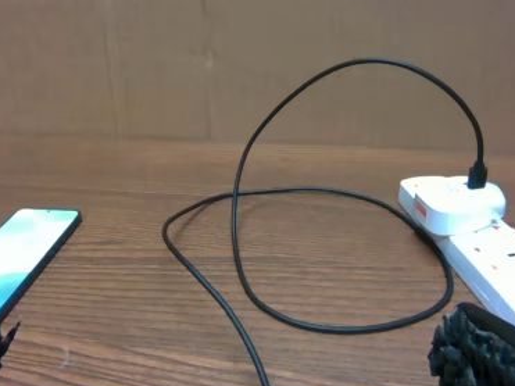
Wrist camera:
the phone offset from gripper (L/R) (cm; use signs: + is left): 20.3
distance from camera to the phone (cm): 39.9
